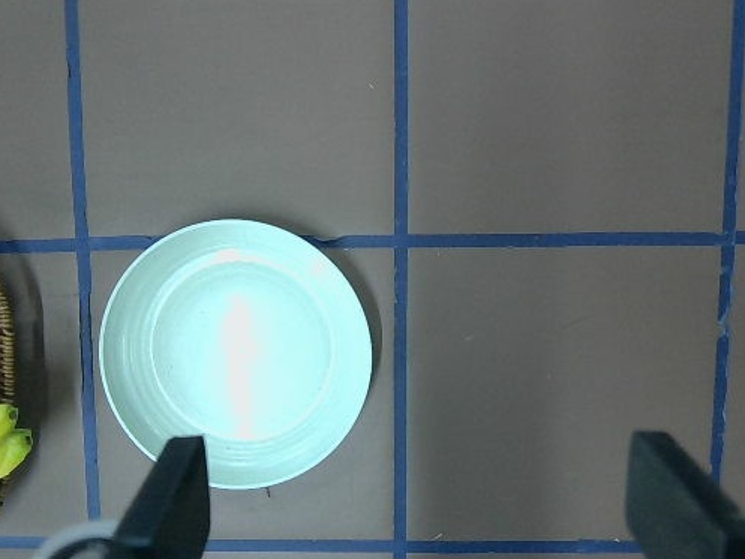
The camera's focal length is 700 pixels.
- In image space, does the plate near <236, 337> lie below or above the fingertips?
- The plate near <236, 337> appears above the fingertips in the picture.
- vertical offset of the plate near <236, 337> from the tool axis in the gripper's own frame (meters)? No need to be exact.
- Move 0.08m down.
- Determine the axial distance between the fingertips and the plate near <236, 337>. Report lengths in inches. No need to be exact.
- Something like 14in.
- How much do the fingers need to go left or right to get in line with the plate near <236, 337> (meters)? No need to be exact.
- 0.12m to the left or so.
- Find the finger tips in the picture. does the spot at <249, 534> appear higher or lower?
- The spot at <249, 534> is lower in the picture.
